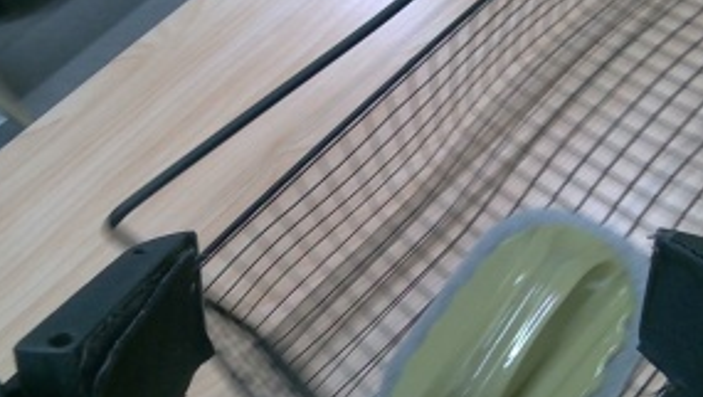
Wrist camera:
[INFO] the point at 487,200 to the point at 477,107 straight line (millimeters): 59
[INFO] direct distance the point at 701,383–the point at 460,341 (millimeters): 112
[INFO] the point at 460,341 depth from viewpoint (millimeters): 189
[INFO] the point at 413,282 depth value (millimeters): 257
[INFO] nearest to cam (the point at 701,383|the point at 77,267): point at 701,383
